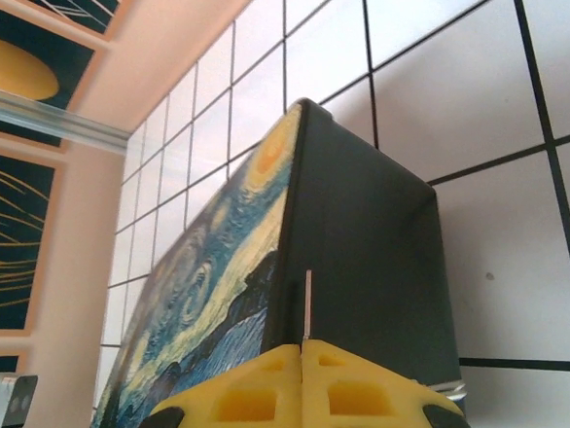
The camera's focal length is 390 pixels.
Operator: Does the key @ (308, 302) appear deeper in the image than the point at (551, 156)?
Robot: No.
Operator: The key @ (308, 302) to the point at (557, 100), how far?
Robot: 16.4 centimetres.
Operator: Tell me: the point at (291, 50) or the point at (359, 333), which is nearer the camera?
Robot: The point at (359, 333).
